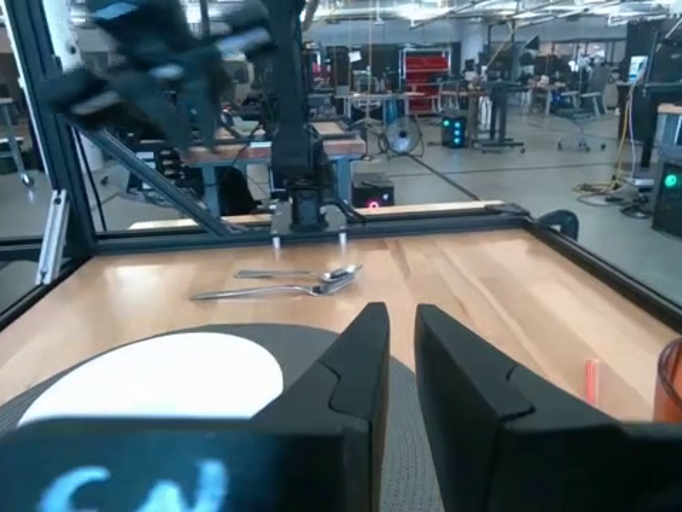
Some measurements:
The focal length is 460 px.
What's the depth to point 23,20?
Depth: 625 millimetres.

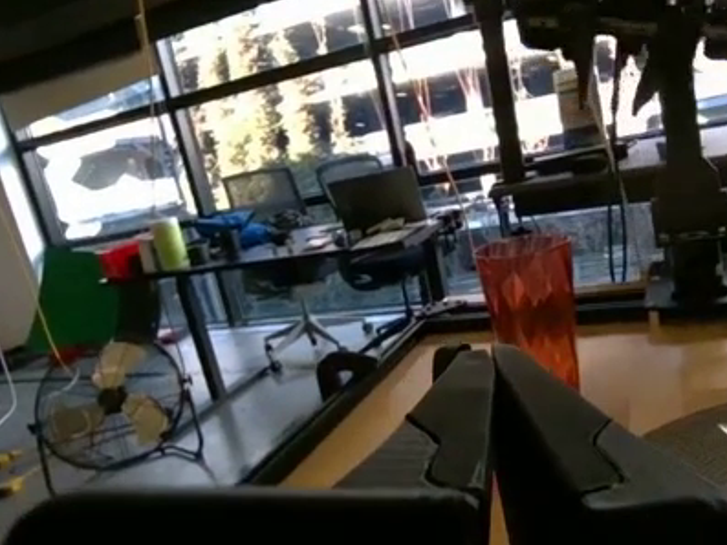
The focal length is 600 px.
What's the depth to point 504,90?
Depth: 1014 millimetres.

